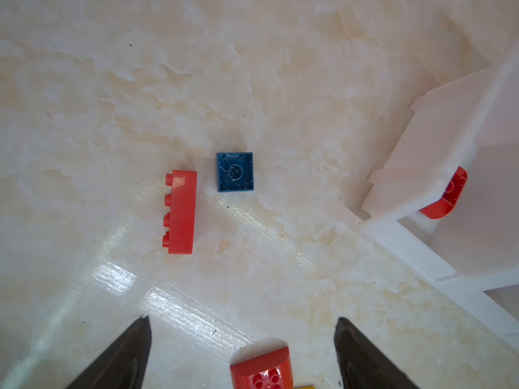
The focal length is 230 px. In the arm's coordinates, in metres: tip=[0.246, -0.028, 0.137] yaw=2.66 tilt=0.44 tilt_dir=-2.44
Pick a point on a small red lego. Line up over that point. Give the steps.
Small red lego: pixel (182, 179)
Going straight down, the gripper lands at: (216, 246)
Gap right in the image ~ -0.029 m
Gap up in the image ~ 0.059 m
Image right, in the arm's axes = (cos(yaw), sin(yaw)) = (cos(2.66), sin(2.66)) = (-0.886, 0.463)
Image up, in the arm's axes = (-sin(yaw), cos(yaw)) = (-0.463, -0.886)
Move = gap right * image right + gap up * image up = -0.029 * (-0.886, 0.463) + 0.059 * (-0.463, -0.886) = (-0.002, -0.066) m
Goal = tip + move = (0.246, -0.028) + (-0.002, -0.066) = (0.244, -0.094) m
Distance to move = sqrt((-0.002)**2 + (-0.066)**2) = 0.066 m
Lined up before the move (within 0.02 m)? 0.066 >= 0.02, so no
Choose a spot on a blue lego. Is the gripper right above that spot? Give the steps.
Blue lego: pixel (234, 164)
Going straight down, the gripper lands at: (216, 246)
Gap right in the image ~ 0.015 m
Gap up in the image ~ 0.072 m
Image right, in the arm's axes = (cos(yaw), sin(yaw)) = (cos(2.66), sin(2.66)) = (-0.886, 0.463)
Image up, in the arm's axes = (-sin(yaw), cos(yaw)) = (-0.463, -0.886)
Move = gap right * image right + gap up * image up = 0.015 * (-0.886, 0.463) + 0.072 * (-0.463, -0.886) = (-0.047, -0.057) m
Goal = tip + move = (0.246, -0.028) + (-0.047, -0.057) = (0.199, -0.085) m
Distance to move = sqrt((-0.047)**2 + (-0.057)**2) = 0.074 m
Lined up (within 0.02 m)? 0.074 >= 0.02, so no
